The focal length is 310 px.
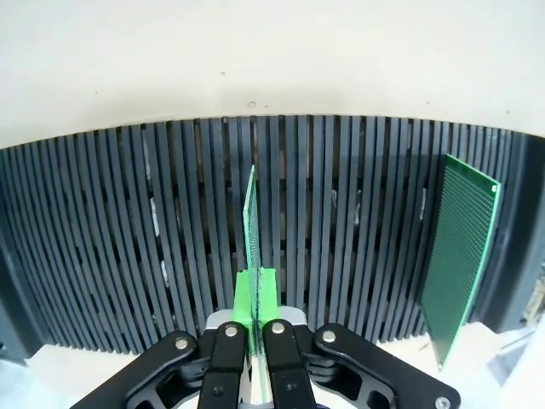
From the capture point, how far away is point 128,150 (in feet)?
0.537

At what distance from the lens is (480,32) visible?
171 mm

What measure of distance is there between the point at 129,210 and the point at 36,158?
77 mm

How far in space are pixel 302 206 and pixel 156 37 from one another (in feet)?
0.462

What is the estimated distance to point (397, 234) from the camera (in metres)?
0.194

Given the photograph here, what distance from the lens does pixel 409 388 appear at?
0.073m

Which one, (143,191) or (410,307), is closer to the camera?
(143,191)

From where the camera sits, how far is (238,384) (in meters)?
0.077

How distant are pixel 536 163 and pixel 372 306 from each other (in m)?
0.170

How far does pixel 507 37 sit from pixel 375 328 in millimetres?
266

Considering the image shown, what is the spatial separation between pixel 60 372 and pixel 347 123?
0.370 meters

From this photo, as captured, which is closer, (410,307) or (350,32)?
(350,32)

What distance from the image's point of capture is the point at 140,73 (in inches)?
6.68

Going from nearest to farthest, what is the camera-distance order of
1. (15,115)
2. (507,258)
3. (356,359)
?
(356,359) → (15,115) → (507,258)

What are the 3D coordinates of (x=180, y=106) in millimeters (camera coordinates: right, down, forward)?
(-58, -65, 179)

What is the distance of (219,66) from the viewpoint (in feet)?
0.568

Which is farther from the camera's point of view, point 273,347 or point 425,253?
point 425,253

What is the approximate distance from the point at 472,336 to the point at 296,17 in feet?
1.152

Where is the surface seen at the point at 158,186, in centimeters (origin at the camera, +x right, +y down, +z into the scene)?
(-6.7, -1.5, 17.2)

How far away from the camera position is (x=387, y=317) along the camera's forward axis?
219mm

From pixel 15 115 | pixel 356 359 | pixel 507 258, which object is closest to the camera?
pixel 356 359

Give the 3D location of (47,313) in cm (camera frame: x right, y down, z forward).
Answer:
(-18.9, 8.5, 19.9)

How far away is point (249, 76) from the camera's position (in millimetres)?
177
